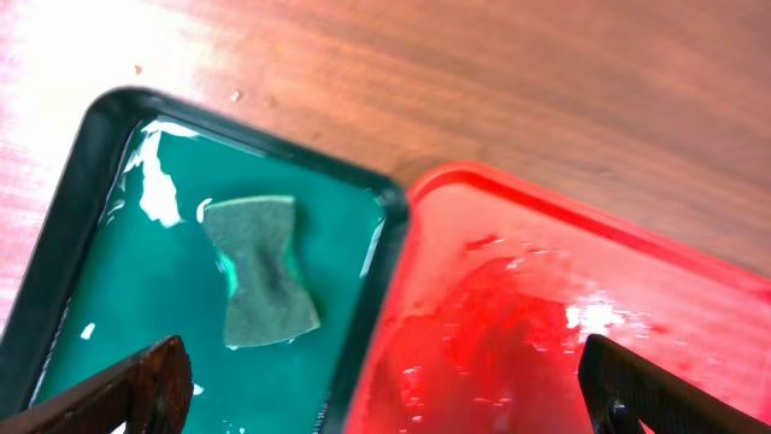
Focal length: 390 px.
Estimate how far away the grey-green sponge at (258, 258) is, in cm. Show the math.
Physical size ≈ 9.0 cm
Edge pixels: (247, 197), (274, 344)
Apparent size = √((274 - 247)² + (344 - 197)²) = 149 px
Depth = focal length × physical size / apparent size = 390 × 9.0 / 149 = 23.6 cm
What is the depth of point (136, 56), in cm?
24.0
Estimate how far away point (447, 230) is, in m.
0.287
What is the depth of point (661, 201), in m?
0.335
